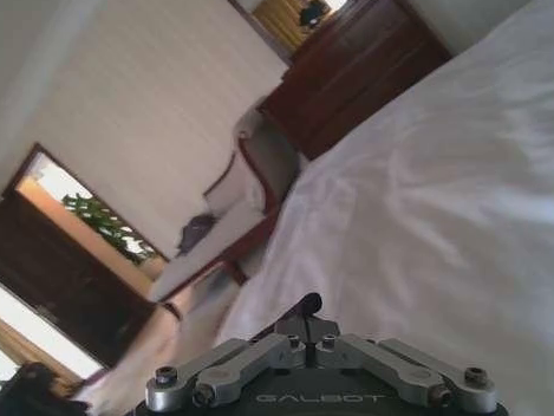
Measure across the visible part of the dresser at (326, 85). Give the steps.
Physical size: about 112.4 cm
Edges: (276, 123), (418, 17)
Size in the image = sqrt((418 - 276)^2 + (123 - 17)^2) = 177 px
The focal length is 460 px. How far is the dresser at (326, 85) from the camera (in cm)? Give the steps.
Distance = focal length * physical size / size in the image = 460 * 112.4 / 177 = 292.1 cm
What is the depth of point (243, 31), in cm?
341.8
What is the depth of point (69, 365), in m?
4.875
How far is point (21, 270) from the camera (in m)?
4.611
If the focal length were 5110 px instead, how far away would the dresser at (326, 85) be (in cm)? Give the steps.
Distance = focal length * physical size / size in the image = 5110 * 112.4 / 177 = 3245.0 cm
